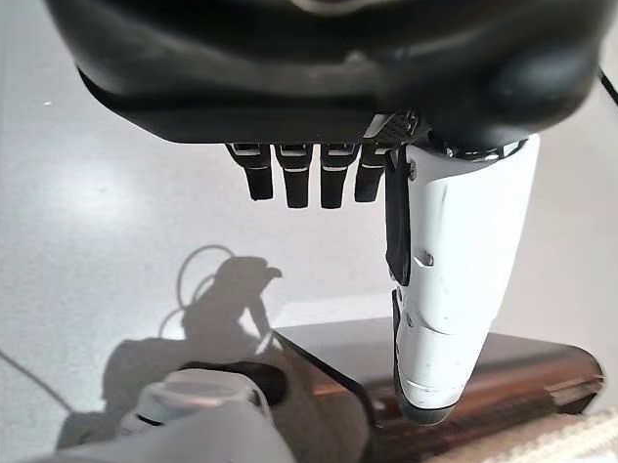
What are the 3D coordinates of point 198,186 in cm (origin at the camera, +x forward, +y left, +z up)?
(60.3, 21.0, 8.6)

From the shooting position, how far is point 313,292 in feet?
2.034

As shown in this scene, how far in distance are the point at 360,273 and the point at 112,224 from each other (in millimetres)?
465

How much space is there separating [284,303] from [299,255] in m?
0.097

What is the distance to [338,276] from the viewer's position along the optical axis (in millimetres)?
642

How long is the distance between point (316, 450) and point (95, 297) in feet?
1.461

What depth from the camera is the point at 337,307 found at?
62.7cm

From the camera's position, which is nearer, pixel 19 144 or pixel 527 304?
pixel 19 144

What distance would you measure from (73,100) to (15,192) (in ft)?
0.617

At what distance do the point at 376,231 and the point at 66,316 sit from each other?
57.3cm

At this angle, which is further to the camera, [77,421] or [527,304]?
[527,304]

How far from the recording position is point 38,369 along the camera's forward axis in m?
0.477

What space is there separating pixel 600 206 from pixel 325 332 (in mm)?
939

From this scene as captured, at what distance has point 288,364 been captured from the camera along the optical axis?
57.2cm

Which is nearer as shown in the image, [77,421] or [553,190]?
[77,421]

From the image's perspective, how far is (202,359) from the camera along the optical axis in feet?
1.769

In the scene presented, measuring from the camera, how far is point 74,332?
0.501m

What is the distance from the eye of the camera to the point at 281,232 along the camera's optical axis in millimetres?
629

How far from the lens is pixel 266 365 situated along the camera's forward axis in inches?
22.06

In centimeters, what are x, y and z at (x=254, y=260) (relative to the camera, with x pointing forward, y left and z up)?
(60.3, 10.3, -5.4)

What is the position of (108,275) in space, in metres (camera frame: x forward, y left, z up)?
(0.531, 0.330, -0.073)
